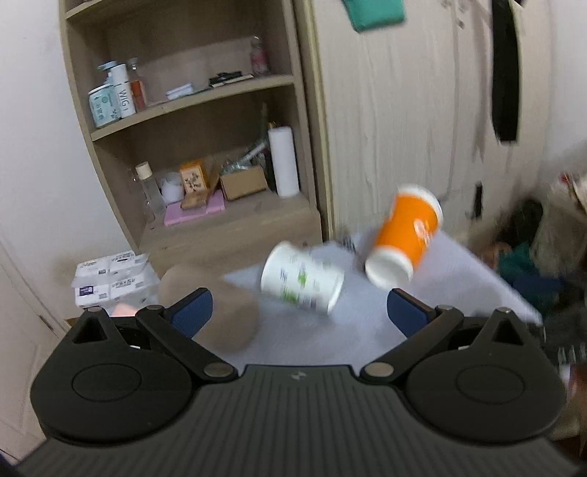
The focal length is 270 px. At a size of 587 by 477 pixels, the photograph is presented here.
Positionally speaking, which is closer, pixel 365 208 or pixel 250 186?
pixel 365 208

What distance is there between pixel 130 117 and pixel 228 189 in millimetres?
327

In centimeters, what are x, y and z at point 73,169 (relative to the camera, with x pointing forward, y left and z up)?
(73.2, 81.2, 21.1)

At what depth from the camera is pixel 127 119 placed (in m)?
0.462

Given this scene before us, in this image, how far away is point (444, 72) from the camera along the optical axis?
0.522m

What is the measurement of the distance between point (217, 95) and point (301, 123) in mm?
194

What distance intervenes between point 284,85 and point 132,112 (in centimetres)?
36.0

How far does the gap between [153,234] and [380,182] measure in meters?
0.601

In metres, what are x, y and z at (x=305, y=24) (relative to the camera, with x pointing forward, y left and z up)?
(0.424, -0.017, 0.393)

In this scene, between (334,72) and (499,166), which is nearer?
(334,72)

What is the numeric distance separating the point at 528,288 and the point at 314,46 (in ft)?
3.131

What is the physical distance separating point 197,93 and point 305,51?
0.797 ft

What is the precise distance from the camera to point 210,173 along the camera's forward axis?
2.650ft

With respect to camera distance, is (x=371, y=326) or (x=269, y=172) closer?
(x=371, y=326)

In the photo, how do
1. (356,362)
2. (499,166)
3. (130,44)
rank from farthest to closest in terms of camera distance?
(499,166) → (130,44) → (356,362)

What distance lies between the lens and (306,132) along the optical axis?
23.37 inches

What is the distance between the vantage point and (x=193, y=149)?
2.597ft

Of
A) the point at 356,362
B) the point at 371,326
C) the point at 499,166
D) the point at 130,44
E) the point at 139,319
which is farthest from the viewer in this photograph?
the point at 499,166

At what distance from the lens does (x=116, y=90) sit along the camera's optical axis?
44.6cm

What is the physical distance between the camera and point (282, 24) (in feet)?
1.536

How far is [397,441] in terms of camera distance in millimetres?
37

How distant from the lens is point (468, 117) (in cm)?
61.2

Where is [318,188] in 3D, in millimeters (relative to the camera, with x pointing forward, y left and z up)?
(674, -54, 97)
